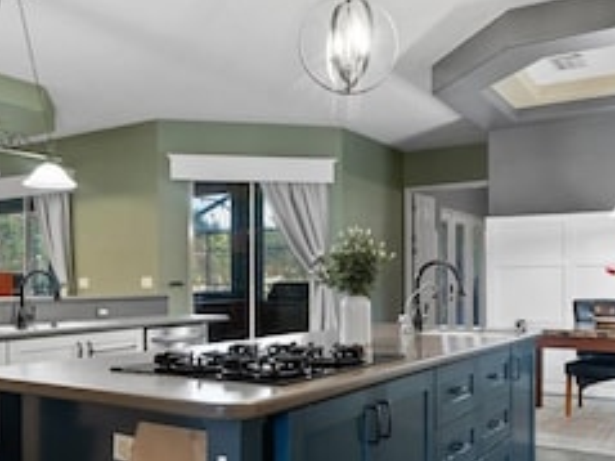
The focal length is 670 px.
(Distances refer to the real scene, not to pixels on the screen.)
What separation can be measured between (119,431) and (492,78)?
4.23 m

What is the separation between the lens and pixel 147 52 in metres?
4.86

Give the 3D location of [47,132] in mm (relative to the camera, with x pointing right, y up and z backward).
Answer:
(-2389, 866, -6079)

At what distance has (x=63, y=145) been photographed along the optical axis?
7122 mm

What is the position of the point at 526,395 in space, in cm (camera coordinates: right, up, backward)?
(104, -81, -323)

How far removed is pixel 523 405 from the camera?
10.5 ft

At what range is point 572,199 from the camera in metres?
6.93

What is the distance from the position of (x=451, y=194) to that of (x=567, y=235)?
287 centimetres

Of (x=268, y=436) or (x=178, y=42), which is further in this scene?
(x=178, y=42)

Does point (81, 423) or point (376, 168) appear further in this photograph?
point (376, 168)

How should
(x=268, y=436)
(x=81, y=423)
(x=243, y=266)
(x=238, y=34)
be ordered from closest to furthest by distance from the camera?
(x=268, y=436) → (x=81, y=423) → (x=238, y=34) → (x=243, y=266)

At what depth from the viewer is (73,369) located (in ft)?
6.30

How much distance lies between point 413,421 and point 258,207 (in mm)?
4940

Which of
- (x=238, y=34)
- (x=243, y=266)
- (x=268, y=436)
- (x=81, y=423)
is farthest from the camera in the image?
(x=243, y=266)

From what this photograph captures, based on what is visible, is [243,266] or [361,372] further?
[243,266]

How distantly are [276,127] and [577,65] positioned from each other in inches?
109

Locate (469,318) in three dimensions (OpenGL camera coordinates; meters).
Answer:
(2.01, -1.14, -8.50)

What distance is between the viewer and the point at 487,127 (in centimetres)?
708

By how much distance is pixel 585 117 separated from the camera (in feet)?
22.8

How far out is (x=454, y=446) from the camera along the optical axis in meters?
2.31

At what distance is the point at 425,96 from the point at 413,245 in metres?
2.58

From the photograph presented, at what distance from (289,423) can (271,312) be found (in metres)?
5.41

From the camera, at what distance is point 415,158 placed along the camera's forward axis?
8.36m
